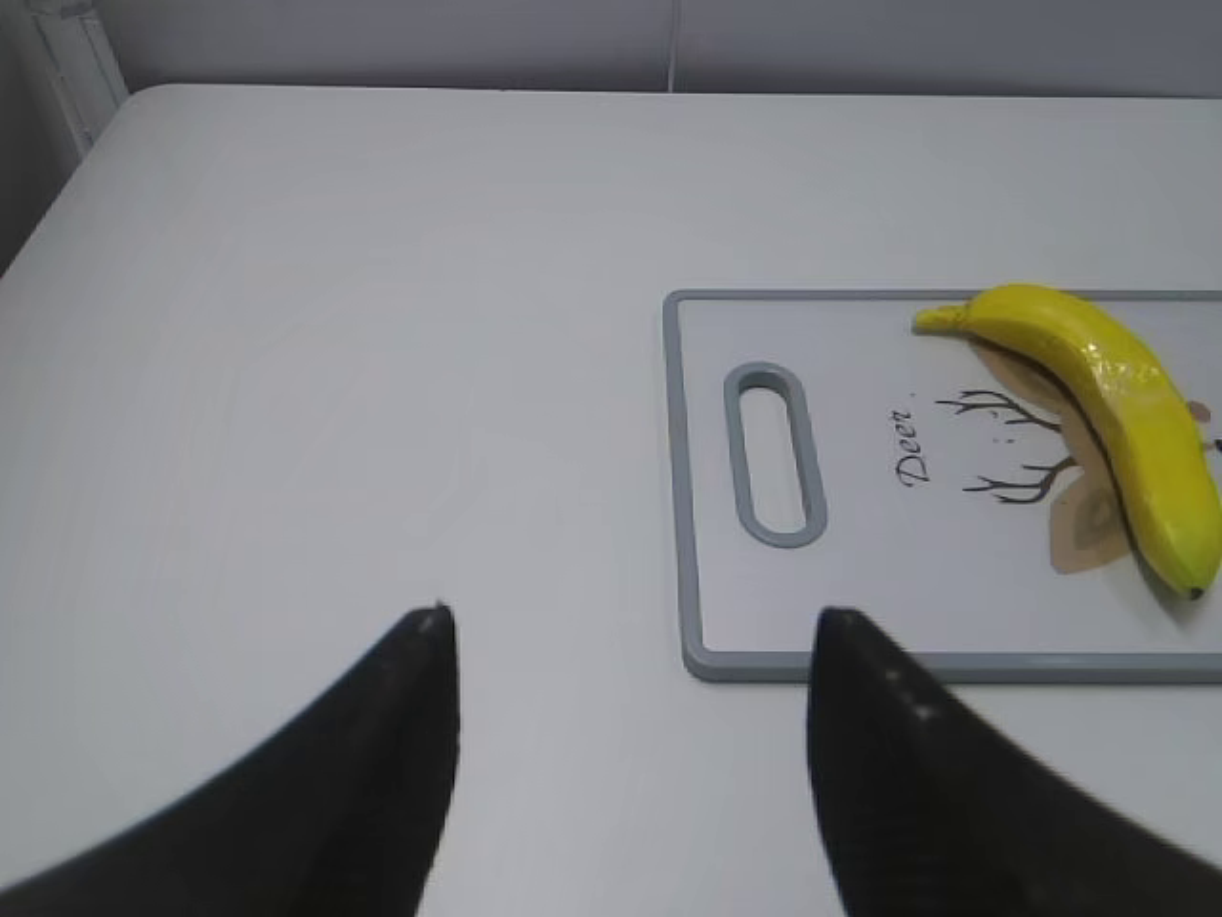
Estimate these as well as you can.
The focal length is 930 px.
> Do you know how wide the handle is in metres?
0.040 m
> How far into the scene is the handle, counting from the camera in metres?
0.471 m
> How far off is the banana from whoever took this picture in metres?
0.428 m
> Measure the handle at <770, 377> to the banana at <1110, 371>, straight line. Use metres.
0.153 m
